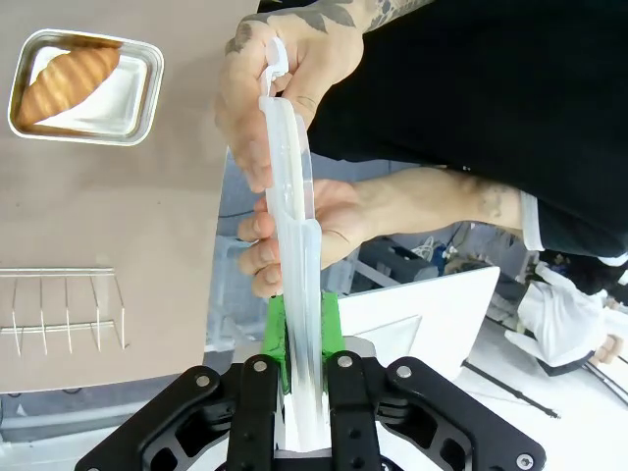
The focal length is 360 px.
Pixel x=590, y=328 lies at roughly 310 centimetres from the camera.
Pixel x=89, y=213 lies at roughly 41 centimetres from the camera.
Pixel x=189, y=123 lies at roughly 46 centimetres from the camera.
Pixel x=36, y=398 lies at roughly 119 centimetres from the camera.
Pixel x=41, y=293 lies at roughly 38 centimetres from the camera.
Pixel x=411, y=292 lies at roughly 110 centimetres from the camera.
